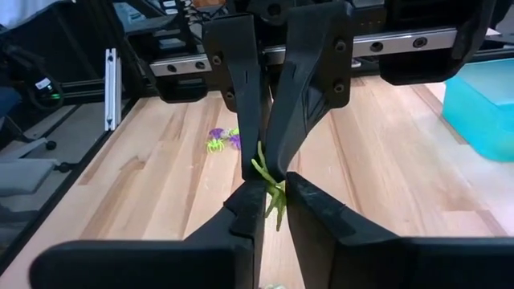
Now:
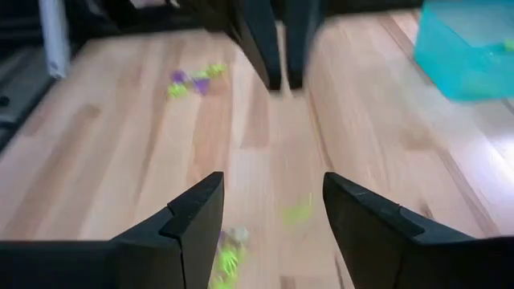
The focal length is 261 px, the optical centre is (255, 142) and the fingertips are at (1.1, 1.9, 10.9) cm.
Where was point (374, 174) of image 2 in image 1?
[412, 232]
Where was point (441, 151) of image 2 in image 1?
[482, 212]
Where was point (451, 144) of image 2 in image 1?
[492, 204]
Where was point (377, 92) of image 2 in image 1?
[409, 150]
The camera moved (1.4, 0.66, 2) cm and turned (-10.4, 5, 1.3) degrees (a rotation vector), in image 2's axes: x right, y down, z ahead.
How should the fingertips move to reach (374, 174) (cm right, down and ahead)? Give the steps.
Same point in image 1: (412, 232)
Lens distortion: small
Corrected for the turn = (412, 232) rotated by (10.4, -5, -1.3) degrees = (378, 176)
Parallax in x = 378 - 374 = 4 px, too small to triangulate
Depth: about 24.6 cm
Right of the camera = (x - centre x) * depth / focal length = (374 - 255) * 24.6 / 261 = 11.2 cm
Down from the camera = (y - centre y) * depth / focal length = (174 - 142) * 24.6 / 261 = 3.0 cm
From the fingertips = (right, down, depth) - fingertips = (11.2, 3.0, 24.6) - (1.1, 1.9, 10.9) = (10.1, 1.1, 13.7) cm
Between the fingers? no
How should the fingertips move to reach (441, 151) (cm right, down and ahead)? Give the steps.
Same point in image 1: (482, 212)
Lens distortion: small
Corrected for the turn = (482, 212) rotated by (10.4, -5, -1.3) degrees = (440, 156)
Parallax in y = 156 - 151 = 5 px, too small to triangulate
Depth: about 25.6 cm
Right of the camera: about 18.5 cm
Down from the camera: about 0.8 cm
From the fingertips = (right, down, depth) - fingertips = (18.5, 0.8, 25.6) - (1.1, 1.9, 10.9) = (17.4, -1.1, 14.7) cm
Between the fingers? no
